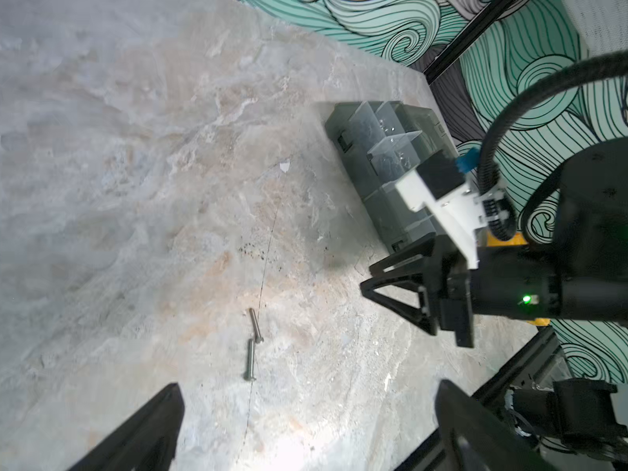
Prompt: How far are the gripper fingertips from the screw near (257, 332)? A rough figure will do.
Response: Distance is 0.21 metres.

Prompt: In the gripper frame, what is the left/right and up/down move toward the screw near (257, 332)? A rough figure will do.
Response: Move the gripper 0.06 metres left and 0.13 metres down.

